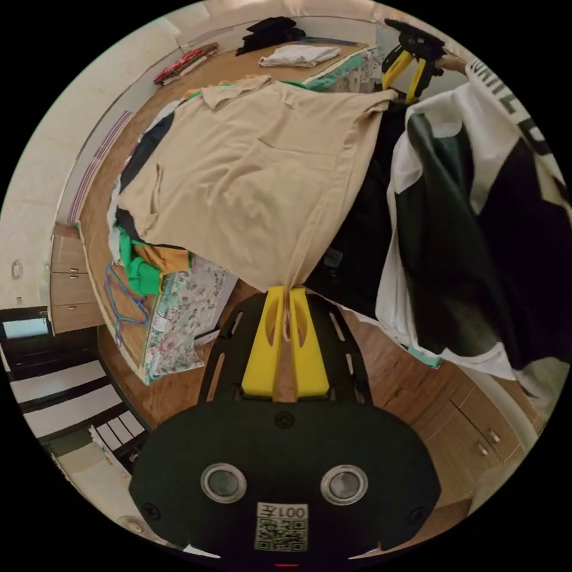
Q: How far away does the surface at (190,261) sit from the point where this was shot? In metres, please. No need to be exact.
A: 0.43 m from the camera.
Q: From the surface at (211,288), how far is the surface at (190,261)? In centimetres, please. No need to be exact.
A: My estimate is 20 cm.
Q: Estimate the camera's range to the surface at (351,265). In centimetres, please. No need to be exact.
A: I'd say 22 cm.
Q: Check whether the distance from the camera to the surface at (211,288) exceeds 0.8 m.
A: nope
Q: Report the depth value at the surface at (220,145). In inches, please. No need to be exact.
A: It's about 11 in away.
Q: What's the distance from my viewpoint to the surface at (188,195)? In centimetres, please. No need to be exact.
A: The depth is 27 cm.
